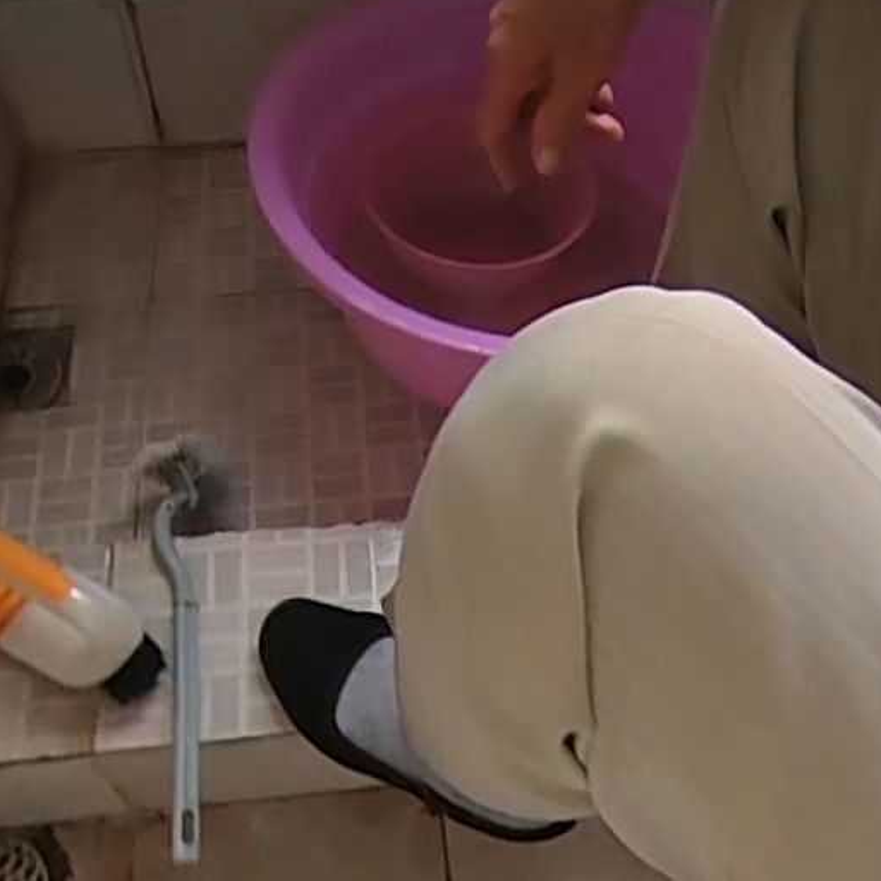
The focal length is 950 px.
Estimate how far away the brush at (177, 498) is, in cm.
70.8
